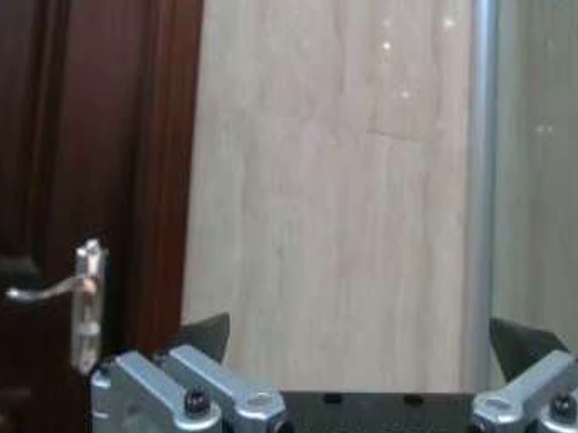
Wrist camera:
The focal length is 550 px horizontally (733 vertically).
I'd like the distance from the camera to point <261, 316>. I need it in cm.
83.4 cm
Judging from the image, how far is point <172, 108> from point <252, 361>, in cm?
30.1 cm
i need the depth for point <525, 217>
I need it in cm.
89.0 cm
